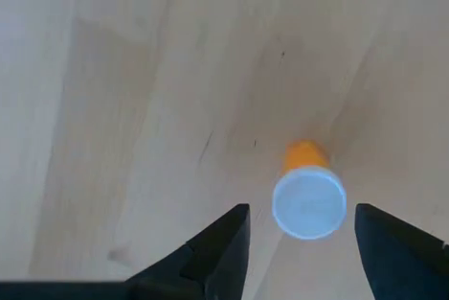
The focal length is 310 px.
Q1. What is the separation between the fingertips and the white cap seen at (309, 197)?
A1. 1.1 cm

